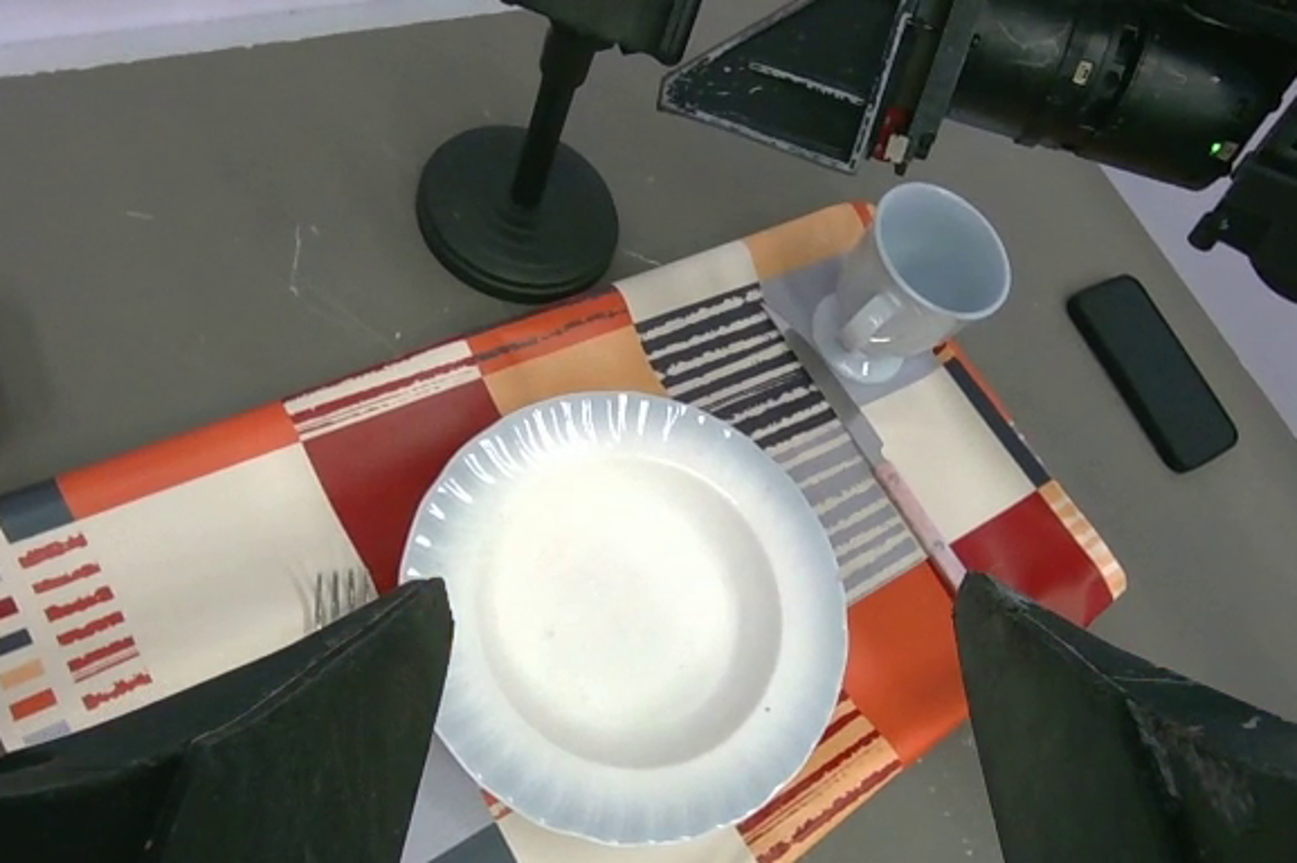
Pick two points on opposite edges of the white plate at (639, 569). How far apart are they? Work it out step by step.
Actual span ≈ 20.6 cm
Edge pixels: (579, 395), (682, 840)
Span in the image = √((682 − 579)² + (840 − 395)²) = 457 px
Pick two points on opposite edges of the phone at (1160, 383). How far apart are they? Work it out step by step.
Actual span ≈ 14.8 cm
Edge pixels: (1097, 285), (1209, 459)
Span in the image = √((1209 − 1097)² + (459 − 285)²) = 207 px
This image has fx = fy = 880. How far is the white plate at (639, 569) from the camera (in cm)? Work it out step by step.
Distance from the camera = focal length × actual span ÷ span in the image = 880 × 20.6 ÷ 457 = 39.7 cm
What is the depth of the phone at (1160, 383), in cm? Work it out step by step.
Distance from the camera = focal length × actual span ÷ span in the image = 880 × 14.8 ÷ 207 = 62.9 cm
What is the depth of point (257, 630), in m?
0.37
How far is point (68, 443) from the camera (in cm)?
37.3
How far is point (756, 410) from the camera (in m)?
0.50
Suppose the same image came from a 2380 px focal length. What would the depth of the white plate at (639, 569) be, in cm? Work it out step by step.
Distance from the camera = focal length × actual span ÷ span in the image = 2380 × 20.6 ÷ 457 = 107.3 cm
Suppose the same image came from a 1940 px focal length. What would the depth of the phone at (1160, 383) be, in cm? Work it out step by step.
Distance from the camera = focal length × actual span ÷ span in the image = 1940 × 14.8 ÷ 207 = 138.7 cm
